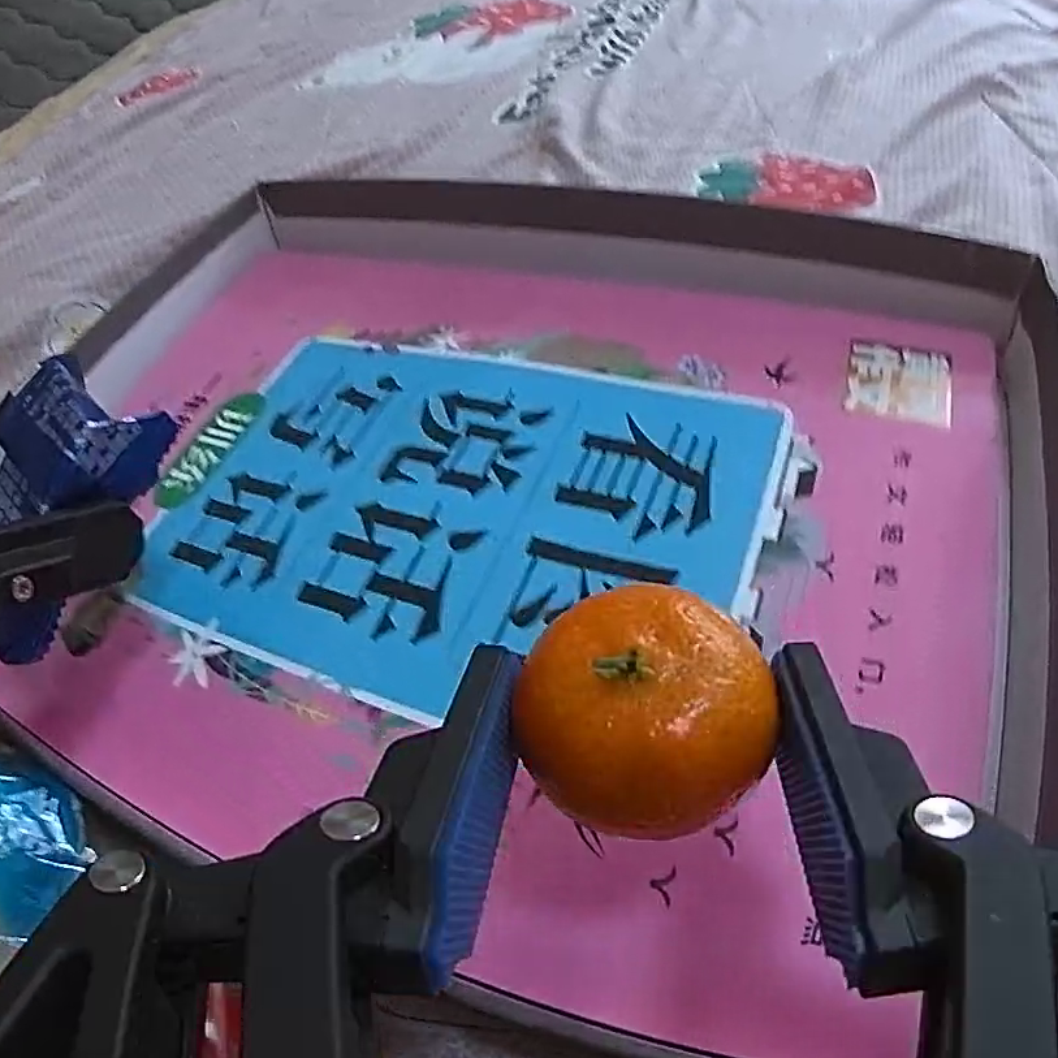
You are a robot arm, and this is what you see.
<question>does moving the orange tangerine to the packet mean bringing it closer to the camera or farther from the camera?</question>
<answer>Farther</answer>
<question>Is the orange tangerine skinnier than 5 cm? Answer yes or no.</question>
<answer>Yes</answer>
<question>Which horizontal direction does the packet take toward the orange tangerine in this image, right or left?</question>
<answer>Right</answer>
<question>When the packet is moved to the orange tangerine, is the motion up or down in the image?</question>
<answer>Down</answer>
